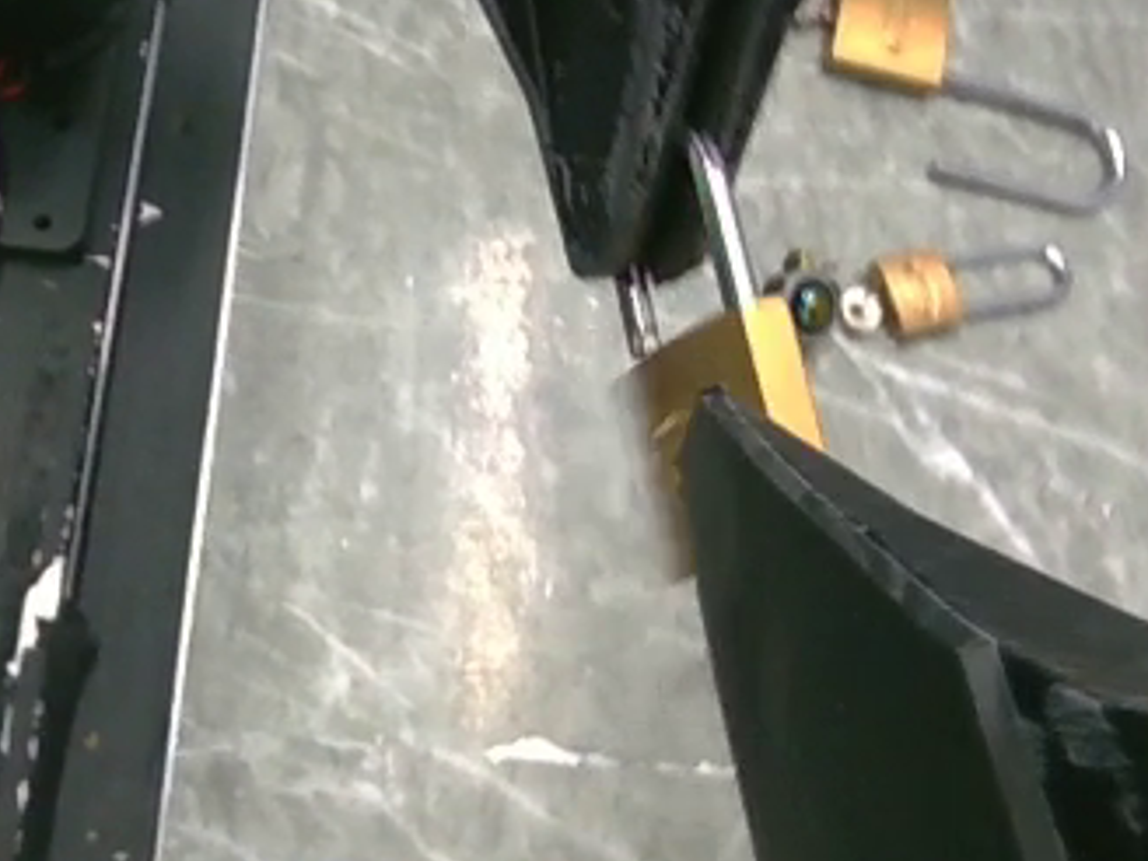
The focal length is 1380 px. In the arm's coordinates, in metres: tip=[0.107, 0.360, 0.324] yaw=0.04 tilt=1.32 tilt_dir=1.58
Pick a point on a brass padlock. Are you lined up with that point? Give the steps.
Brass padlock: at (747, 355)
Spot straight below the gripper: (256, 748)
Offset right in the picture ≈ 0.054 m
Offset up in the picture ≈ 0.017 m
Picture right, in the arm's axes = (cos(yaw), sin(yaw)) = (cos(0.04), sin(0.04)) = (0.999, 0.040)
Picture up, in the arm's axes = (-sin(yaw), cos(yaw)) = (-0.040, 0.999)
Move = offset right · picture right + offset up · picture up = 0.054 · (0.999, 0.040) + 0.017 · (-0.040, 0.999) = (0.053, 0.019) m
New position = tip + move = (0.107, 0.360) + (0.053, 0.019) = (0.160, 0.379) m
Distance to move = √(0.053² + 0.019²) = 0.056 m
Lined up (within 0.02 m)? 0.056 ≥ 0.02, so no
